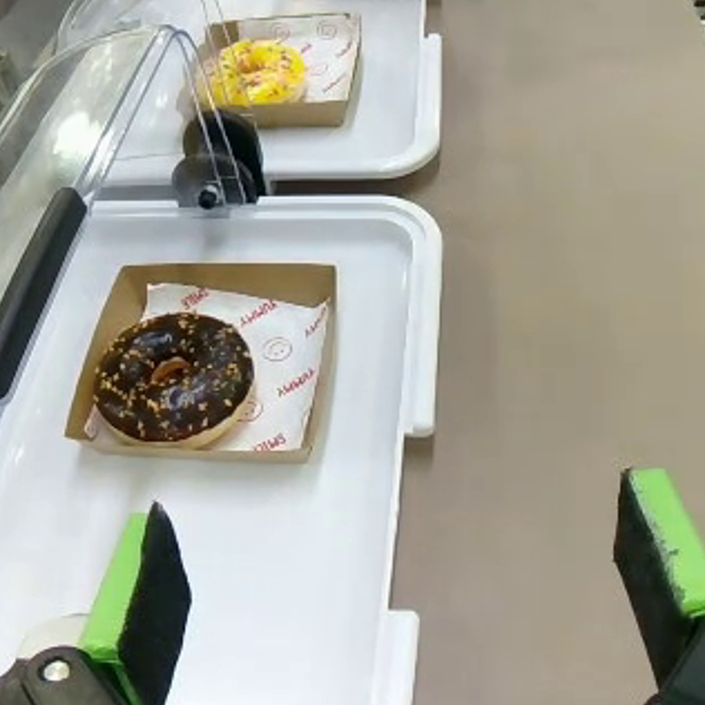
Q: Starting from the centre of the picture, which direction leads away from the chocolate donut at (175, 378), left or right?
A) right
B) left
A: A)
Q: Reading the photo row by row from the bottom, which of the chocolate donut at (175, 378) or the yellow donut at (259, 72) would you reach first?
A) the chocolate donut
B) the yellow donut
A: A)
